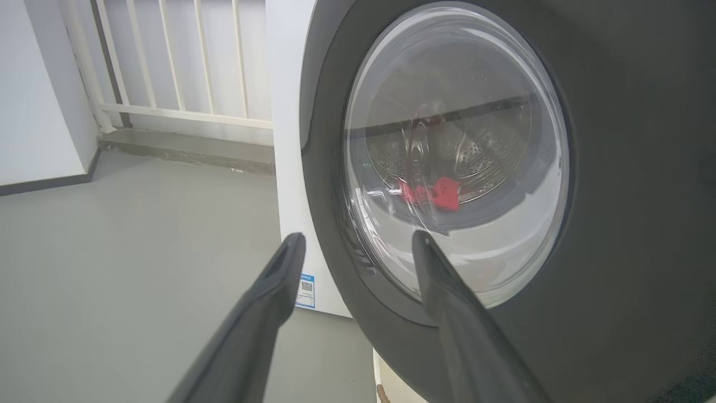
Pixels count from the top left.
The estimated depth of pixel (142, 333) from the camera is 23.4 in.
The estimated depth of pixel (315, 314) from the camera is 26.2 in.
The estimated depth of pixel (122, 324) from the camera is 24.0 in.
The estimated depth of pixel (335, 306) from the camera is 25.1 in.
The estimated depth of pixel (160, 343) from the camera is 22.7 in.
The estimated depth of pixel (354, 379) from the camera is 21.2 in.
